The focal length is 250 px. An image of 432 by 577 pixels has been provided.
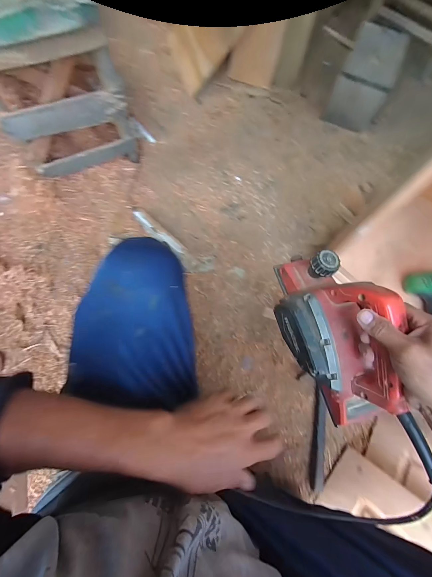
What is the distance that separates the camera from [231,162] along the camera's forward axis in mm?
918

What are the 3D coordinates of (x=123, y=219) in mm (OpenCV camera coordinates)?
(-301, -224, 798)

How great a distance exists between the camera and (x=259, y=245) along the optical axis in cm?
80.0

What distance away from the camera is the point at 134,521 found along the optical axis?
186mm

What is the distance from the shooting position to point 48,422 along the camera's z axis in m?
0.216

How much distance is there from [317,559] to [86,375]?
336 millimetres

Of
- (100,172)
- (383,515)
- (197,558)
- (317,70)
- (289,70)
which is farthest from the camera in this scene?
(317,70)

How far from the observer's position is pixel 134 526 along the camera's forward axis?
181mm

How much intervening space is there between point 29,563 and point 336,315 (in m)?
0.368

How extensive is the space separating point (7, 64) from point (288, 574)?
0.914 meters

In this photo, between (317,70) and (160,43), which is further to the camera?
(317,70)

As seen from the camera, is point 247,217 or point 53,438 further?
point 247,217

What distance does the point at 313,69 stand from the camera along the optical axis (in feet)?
4.096

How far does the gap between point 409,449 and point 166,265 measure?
660 mm

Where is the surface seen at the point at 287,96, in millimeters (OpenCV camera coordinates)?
(314, -839, 1075)

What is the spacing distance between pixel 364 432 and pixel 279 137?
3.473ft

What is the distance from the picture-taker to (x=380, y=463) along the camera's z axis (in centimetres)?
59.5

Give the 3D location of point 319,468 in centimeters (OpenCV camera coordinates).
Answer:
(24.5, 42.7, 58.4)

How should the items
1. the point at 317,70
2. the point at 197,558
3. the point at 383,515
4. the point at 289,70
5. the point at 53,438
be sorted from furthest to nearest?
the point at 317,70, the point at 289,70, the point at 383,515, the point at 53,438, the point at 197,558

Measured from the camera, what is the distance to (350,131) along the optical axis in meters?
1.041

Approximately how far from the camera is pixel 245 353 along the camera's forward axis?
0.678 m

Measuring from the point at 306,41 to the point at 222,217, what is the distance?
2.798ft

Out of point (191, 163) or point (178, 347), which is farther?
point (191, 163)
